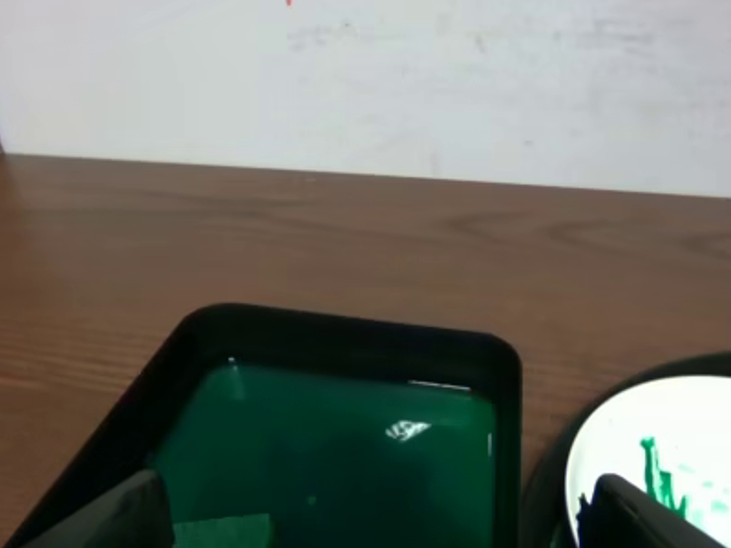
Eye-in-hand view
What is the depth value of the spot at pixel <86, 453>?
The depth is 10.3 inches.
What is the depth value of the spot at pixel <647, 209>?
The depth is 21.6 inches.
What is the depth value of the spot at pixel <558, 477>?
The depth is 11.2 inches.
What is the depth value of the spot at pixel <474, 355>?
The depth is 12.8 inches.
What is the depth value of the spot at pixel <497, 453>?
The depth is 11.8 inches.
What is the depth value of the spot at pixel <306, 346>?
The depth is 13.7 inches.
